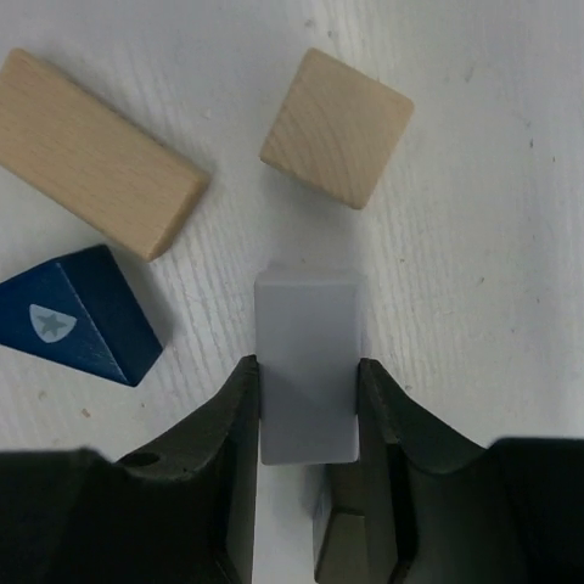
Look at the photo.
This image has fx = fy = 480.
Which image half, left or right, should the arm drop a lid in so it is on the other side from the blue triangular wedge?
right
Tracing a straight line with your finger from the pale grey block near (309,365) toward the blue triangular wedge, do you move right or left?
left
If a waterline drawn on the image rose steadily from its bottom edge, which of the tan cube near (336,125) or the blue triangular wedge would it reach last?
the tan cube
If a cloth were dragged sideways across the view toward the right, which would be the final one it met, the tan cube near (336,125) or the long tan block near (85,151)?
the tan cube
Does nudging the pale grey block near (309,365) on its left side, as the camera sees it, move it farther or closer, relative to the long tan block near (85,151)?
farther
Tearing strips off a print of this image starting at its bottom, which of the blue triangular wedge or the tan cube near (336,125) is torn away first?
the blue triangular wedge
